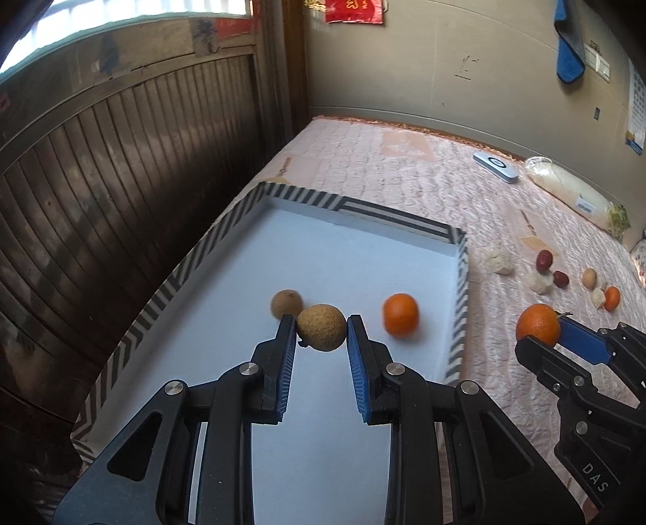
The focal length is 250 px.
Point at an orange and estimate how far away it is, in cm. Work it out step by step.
Position in the image: (401, 315)
Edges: (400, 292), (400, 339)
Span in the image = 339 - 292 = 47 px
Real span: about 3.3 cm
Depth = focal length * real span / span in the image = 250 * 3.3 / 47 = 17.6 cm
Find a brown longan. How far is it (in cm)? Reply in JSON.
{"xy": [322, 333], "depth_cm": 11.2}
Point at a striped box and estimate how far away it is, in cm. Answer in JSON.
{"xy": [355, 210], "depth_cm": 24.2}
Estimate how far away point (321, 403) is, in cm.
14.8
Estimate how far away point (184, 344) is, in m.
0.175
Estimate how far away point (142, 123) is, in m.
0.229
